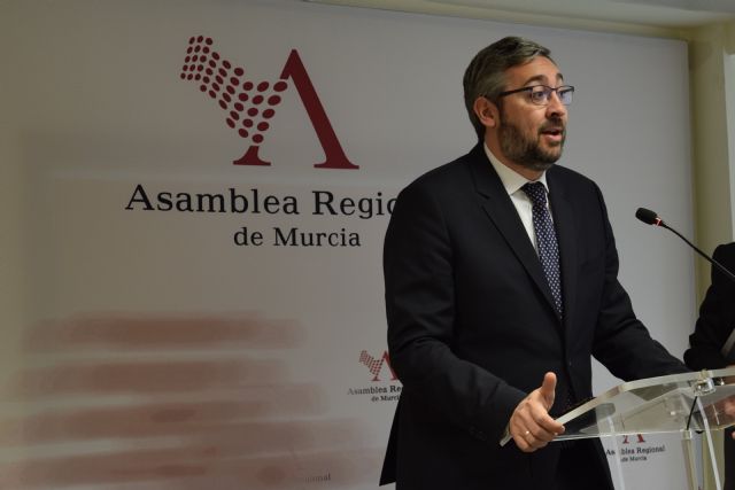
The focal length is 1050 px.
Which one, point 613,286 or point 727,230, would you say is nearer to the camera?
point 613,286

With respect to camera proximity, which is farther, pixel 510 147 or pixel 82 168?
pixel 82 168

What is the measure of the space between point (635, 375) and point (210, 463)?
189 centimetres

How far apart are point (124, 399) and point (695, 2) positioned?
306cm

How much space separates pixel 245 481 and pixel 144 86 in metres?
1.56

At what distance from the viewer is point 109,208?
3877 millimetres

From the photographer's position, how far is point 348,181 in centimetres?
432

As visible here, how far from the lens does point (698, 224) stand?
16.9 feet

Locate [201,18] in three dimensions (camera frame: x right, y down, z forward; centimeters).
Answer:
(-65, -89, 412)

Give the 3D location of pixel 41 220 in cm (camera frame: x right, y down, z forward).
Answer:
(-117, -9, 377)

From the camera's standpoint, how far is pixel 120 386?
3.83 m

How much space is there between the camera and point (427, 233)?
2566 millimetres

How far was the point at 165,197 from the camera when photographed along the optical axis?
13.1 feet

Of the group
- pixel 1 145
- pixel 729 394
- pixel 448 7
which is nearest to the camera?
pixel 729 394

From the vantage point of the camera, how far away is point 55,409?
12.2 ft

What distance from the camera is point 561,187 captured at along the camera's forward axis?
2.81 meters

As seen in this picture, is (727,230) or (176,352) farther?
(727,230)

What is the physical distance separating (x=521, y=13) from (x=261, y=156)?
150cm

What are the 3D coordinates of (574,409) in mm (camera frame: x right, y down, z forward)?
(381, 301, 1921)

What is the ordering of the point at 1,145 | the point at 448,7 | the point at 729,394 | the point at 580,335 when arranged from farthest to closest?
the point at 448,7
the point at 1,145
the point at 580,335
the point at 729,394

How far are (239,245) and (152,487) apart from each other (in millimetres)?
968

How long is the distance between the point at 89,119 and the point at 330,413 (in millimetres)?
1472

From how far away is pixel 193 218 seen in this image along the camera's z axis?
4027mm
